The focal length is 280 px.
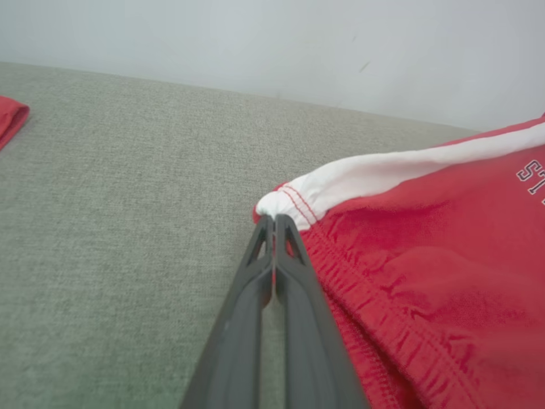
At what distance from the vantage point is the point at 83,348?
0.332 feet

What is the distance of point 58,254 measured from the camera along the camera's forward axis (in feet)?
0.404

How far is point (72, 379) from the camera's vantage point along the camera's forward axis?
0.094m

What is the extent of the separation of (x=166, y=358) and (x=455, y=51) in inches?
21.05

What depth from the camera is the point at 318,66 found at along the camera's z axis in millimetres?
417

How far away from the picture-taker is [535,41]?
1.360ft

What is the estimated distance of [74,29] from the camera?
1.145 feet

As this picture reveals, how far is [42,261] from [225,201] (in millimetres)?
93

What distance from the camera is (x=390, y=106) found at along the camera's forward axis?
18.72 inches

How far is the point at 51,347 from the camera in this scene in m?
0.099

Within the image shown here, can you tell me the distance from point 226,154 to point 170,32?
269 mm

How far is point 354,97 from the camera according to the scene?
0.458 meters

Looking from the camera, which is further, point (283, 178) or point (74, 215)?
point (283, 178)

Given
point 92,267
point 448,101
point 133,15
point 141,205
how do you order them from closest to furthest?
1. point 92,267
2. point 141,205
3. point 133,15
4. point 448,101

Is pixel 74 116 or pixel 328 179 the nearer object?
pixel 328 179

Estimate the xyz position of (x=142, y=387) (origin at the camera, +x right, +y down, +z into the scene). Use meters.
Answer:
(-0.048, 0.068, 0.098)

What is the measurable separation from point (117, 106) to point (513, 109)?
638 mm

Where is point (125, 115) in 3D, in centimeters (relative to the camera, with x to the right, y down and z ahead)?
(-10.9, -6.7, 20.8)

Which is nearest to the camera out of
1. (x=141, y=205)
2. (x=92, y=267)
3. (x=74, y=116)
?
(x=92, y=267)

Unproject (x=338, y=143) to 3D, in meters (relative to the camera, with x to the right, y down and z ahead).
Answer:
(0.060, -0.055, 0.255)

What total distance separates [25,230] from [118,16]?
33.8 cm

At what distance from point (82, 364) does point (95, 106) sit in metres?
0.183

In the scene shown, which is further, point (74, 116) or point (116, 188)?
point (74, 116)
